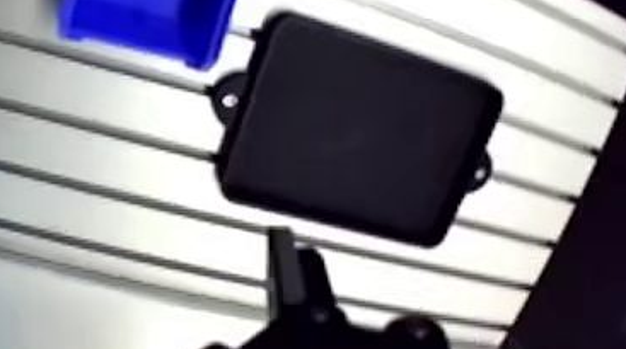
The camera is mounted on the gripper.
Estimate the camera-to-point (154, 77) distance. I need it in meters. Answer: 0.47
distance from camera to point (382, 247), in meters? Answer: 0.56
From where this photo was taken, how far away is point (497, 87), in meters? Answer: 0.51
